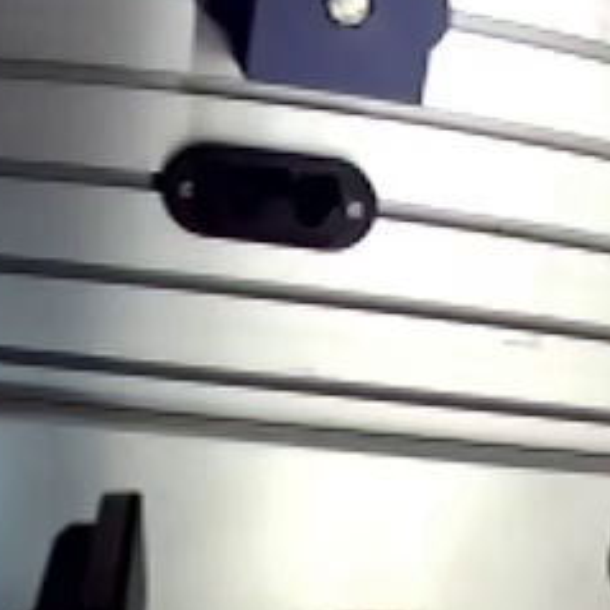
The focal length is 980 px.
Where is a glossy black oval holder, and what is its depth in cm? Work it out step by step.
Pixel: (271, 197)
Opposite edges: (153, 182), (379, 209)
Span in the image = sqrt((379 - 153)**2 + (209 - 182)**2) = 228 px
Actual span ~ 11.0 cm
Depth = focal length * actual span / span in the image = 980 * 11.0 / 228 = 47.3 cm
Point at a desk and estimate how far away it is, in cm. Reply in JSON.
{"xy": [463, 521], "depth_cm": 54.9}
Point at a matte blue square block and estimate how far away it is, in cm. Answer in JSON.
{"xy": [287, 29], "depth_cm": 37.2}
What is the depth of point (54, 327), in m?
0.50
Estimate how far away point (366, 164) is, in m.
0.47
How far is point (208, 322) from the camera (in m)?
0.50
